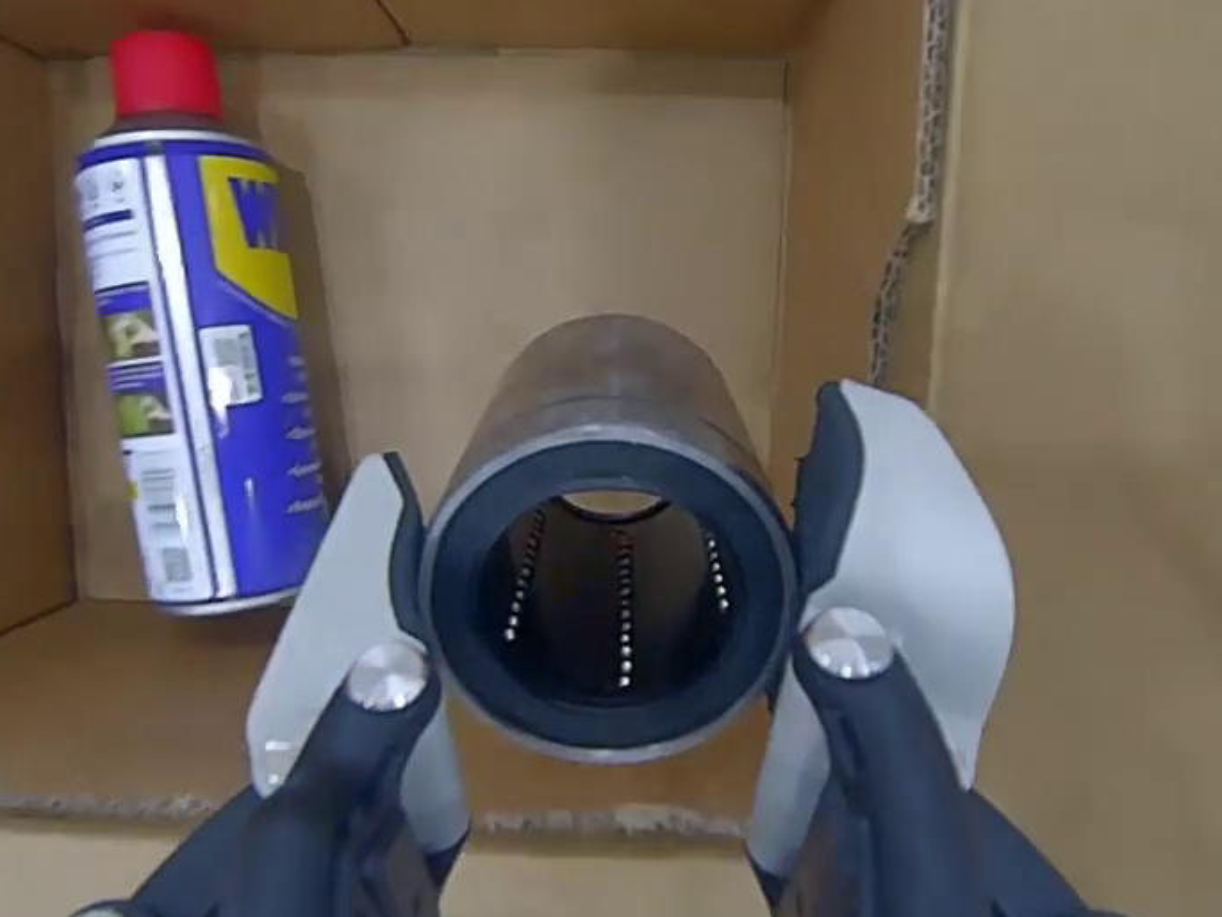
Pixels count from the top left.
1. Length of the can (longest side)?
about 19.8cm
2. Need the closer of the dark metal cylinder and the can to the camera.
the dark metal cylinder
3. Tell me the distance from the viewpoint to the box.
about 13.9cm
